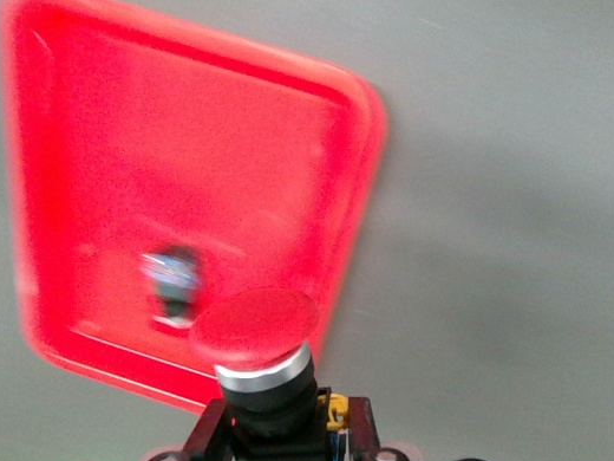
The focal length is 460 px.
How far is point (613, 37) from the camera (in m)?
0.277
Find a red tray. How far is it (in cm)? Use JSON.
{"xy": [158, 129], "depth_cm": 35.0}
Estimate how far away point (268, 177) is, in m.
0.353
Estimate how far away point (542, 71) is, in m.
0.291
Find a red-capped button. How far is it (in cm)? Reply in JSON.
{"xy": [256, 326], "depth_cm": 12.9}
